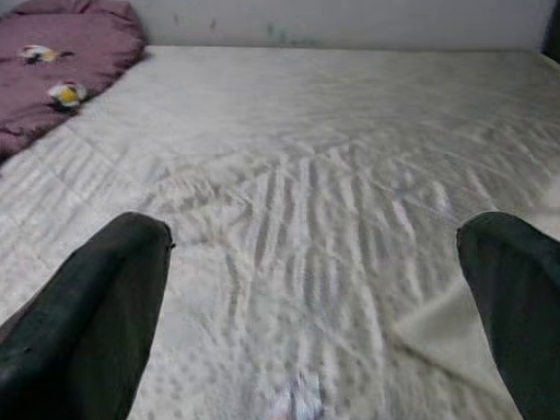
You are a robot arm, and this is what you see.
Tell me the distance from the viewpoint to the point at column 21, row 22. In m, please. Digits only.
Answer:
1.27
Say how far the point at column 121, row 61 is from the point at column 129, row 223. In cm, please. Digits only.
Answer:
123
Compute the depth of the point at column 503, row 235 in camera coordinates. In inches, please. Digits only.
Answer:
3
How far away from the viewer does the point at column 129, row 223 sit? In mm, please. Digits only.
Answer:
88
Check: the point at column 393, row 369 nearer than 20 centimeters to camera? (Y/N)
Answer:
N.
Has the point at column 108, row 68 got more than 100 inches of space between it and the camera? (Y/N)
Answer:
N.
